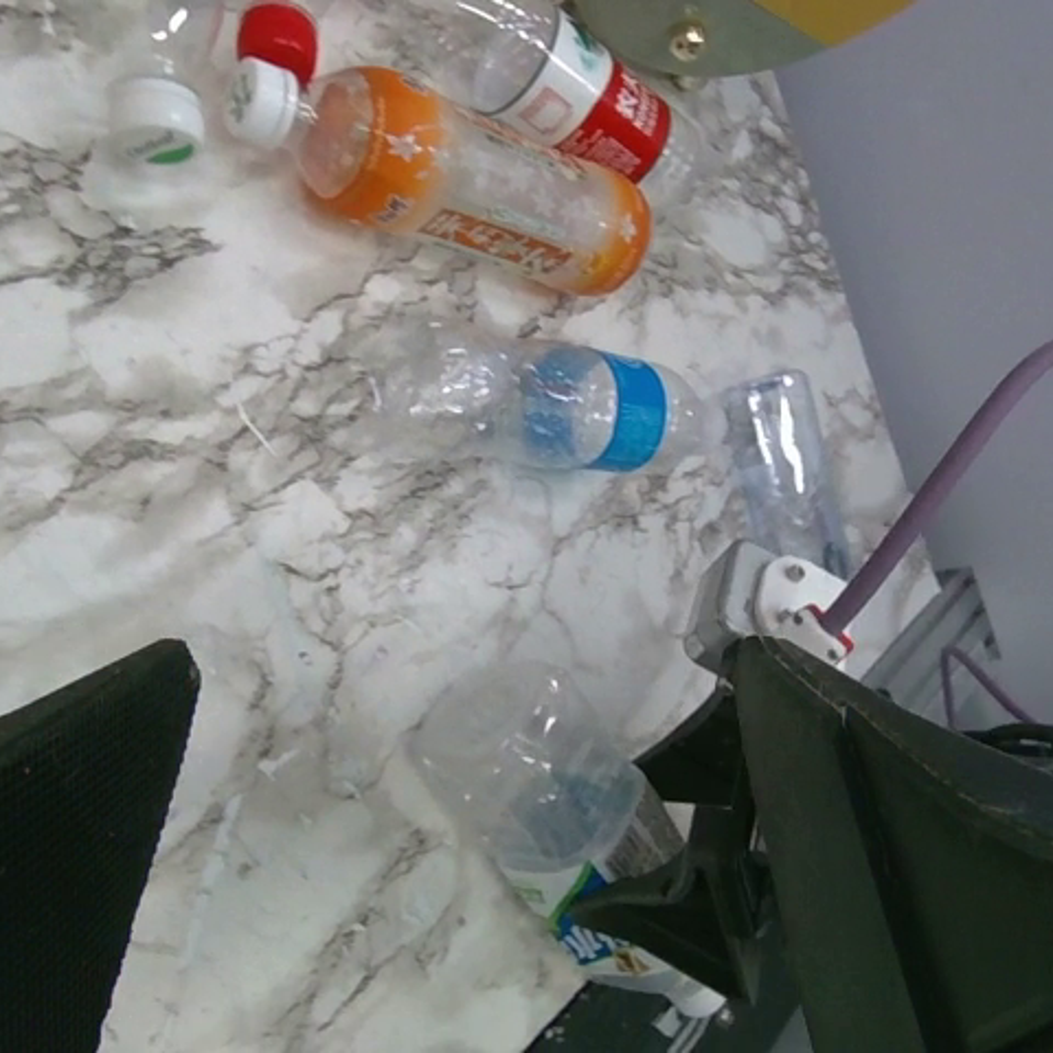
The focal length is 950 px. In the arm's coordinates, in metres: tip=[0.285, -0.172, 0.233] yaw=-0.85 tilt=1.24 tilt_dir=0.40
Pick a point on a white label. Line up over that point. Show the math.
White label: pixel (549, 110)
Going straight down, the gripper lands at: (15, 718)
Offset right in the image ≈ 0.205 m
Offset up in the image ≈ 0.308 m
Image right, in the arm's axes = (cos(yaw), sin(yaw)) = (cos(-0.85), sin(-0.85)) = (0.660, -0.751)
Image up, in the arm's axes = (-sin(yaw), cos(yaw)) = (0.751, 0.660)
Move = offset right · image right + offset up · image up = 0.205 · (0.660, -0.751) + 0.308 · (0.751, 0.660) = (0.367, 0.049) m
Target = tip + move = (0.285, -0.172) + (0.367, 0.049) = (0.652, -0.123) m
Length of the move = √(0.367² + 0.049²) = 0.370 m
Lined up already (within 0.02 m)? 0.370 ≥ 0.02, so no
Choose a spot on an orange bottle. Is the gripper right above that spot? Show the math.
Orange bottle: pixel (420, 170)
Going straight down, the gripper lands at: (15, 718)
Offset right in the image ≈ 0.114 m
Offset up in the image ≈ 0.223 m
Image right, in the arm's axes = (cos(yaw), sin(yaw)) = (cos(-0.85), sin(-0.85)) = (0.660, -0.751)
Image up, in the arm's axes = (-sin(yaw), cos(yaw)) = (0.751, 0.660)
Move = offset right · image right + offset up · image up = 0.114 · (0.660, -0.751) + 0.223 · (0.751, 0.660) = (0.243, 0.062) m
Target = tip + move = (0.285, -0.172) + (0.243, 0.062) = (0.528, -0.110) m
Length of the move = √(0.243² + 0.062²) = 0.251 m
Lined up (within 0.02 m)? 0.251 ≥ 0.02, so no
